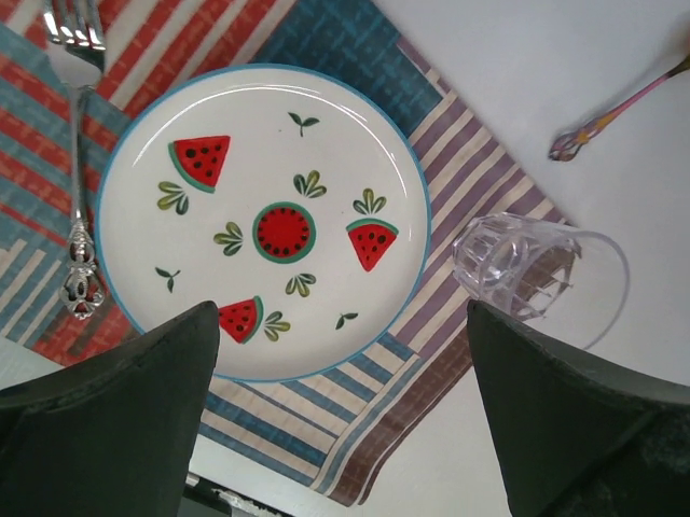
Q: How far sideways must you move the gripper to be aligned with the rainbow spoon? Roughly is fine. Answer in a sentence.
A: To be in line with the rainbow spoon, the fingertips should slide 167 mm to the right.
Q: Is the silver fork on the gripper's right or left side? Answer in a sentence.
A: For alignment with the silver fork, the direction of travel is left.
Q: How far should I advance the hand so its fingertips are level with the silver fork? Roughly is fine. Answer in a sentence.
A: The remaining forward travel before the fingers are even with the silver fork is 151 mm.
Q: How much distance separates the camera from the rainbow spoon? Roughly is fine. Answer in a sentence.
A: The picture puts the rainbow spoon at a depth of 312 mm.
